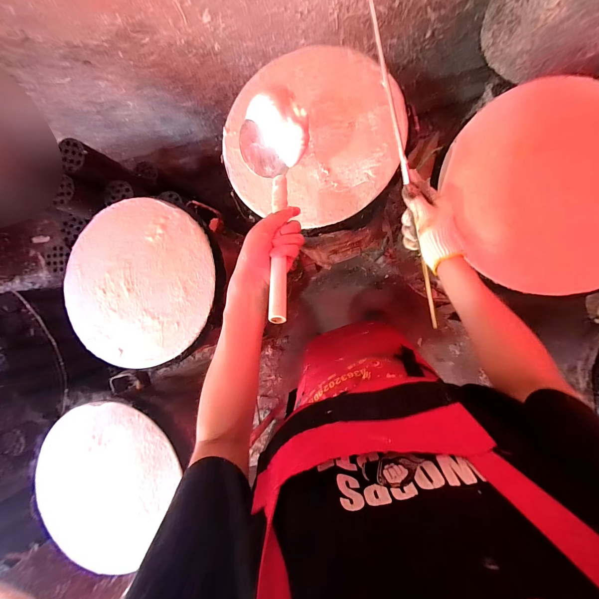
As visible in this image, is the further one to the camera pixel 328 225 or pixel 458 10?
pixel 458 10

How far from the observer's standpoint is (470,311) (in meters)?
0.407

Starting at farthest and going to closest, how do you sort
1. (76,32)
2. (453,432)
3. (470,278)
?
(76,32), (470,278), (453,432)

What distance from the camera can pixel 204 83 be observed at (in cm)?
112.4

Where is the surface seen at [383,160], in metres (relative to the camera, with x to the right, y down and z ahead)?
(0.166, -0.275, 0.557)

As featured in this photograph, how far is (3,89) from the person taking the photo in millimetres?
1057

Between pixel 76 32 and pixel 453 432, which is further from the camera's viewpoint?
pixel 76 32

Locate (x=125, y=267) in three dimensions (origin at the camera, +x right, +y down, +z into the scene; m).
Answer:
(-0.400, -0.074, 0.646)

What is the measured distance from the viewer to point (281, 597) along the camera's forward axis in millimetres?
166

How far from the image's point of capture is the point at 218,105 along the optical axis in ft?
4.115

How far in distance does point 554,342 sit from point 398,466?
67.2 cm

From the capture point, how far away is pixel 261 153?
45.9cm

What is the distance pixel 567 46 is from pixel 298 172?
2.448 ft

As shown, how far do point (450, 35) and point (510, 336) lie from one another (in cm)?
123.8

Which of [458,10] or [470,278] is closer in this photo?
[470,278]

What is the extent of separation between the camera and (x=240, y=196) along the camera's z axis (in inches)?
24.37

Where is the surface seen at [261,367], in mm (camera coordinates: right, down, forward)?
(-198, 356, 1480)

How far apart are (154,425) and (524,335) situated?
0.714 meters

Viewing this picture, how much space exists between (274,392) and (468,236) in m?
1.221

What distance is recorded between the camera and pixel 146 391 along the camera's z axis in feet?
2.467

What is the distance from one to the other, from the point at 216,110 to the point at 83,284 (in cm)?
102.9

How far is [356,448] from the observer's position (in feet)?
0.833

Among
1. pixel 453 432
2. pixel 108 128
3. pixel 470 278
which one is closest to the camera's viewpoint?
pixel 453 432
